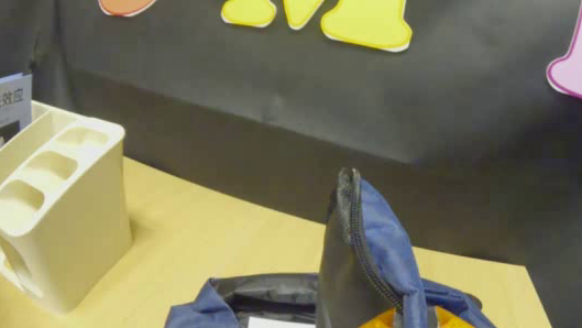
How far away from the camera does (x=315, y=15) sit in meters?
0.572

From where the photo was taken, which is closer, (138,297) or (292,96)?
(138,297)

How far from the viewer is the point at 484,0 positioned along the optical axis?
1.450 ft

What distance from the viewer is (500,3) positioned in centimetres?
43.2

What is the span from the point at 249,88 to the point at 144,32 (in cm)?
32.6

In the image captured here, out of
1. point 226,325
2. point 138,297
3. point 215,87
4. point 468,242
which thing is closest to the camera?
point 226,325

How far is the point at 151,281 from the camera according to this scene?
455 millimetres

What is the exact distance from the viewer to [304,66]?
1.971 feet

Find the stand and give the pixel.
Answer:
[45, 205]

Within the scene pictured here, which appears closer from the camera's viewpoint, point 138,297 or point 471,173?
point 138,297

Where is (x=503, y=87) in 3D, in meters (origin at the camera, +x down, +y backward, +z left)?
(-0.137, -0.462, -0.307)

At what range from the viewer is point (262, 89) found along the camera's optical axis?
64.4 cm

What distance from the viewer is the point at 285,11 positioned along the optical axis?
1.945 ft

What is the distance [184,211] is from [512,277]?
626mm

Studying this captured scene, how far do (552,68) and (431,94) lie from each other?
19.5 cm

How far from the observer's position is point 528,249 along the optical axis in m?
0.533

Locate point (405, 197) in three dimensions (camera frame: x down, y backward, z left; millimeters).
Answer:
(64, -593, -194)

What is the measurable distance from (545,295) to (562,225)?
7.06 inches
